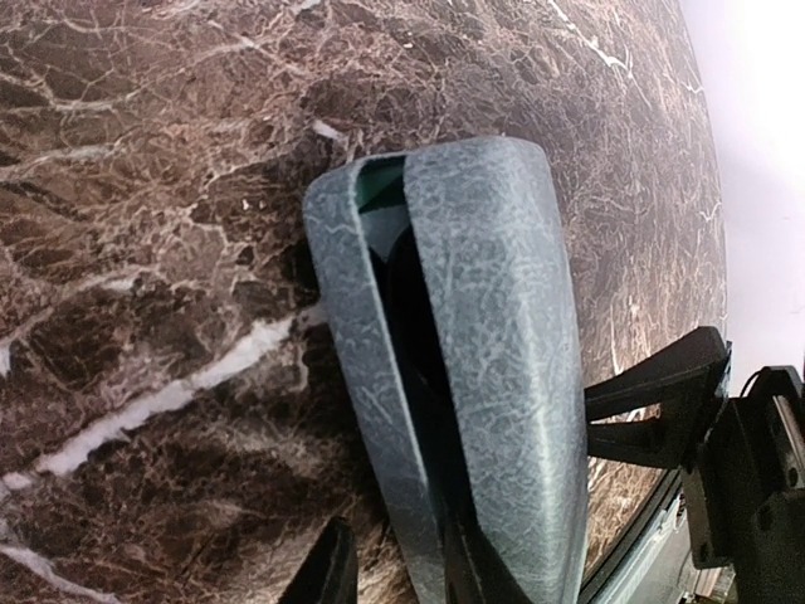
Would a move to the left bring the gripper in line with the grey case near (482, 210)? No
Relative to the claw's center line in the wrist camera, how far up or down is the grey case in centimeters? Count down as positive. -7
